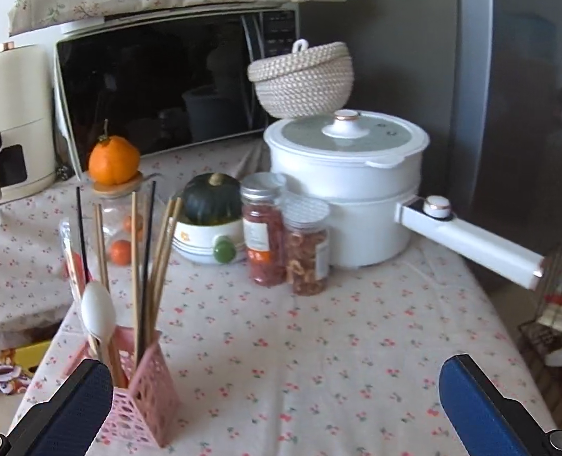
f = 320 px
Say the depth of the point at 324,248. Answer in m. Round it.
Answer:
0.48 metres
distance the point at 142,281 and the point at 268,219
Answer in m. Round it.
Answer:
0.21 metres
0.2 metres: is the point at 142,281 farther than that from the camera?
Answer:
yes
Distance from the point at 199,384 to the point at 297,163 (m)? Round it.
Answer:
0.29 metres
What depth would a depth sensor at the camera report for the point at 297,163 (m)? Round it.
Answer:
0.49 metres
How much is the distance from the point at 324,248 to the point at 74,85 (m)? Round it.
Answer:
0.48 metres
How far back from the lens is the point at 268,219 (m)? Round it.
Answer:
0.49 metres
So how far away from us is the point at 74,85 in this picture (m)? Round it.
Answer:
0.55 metres
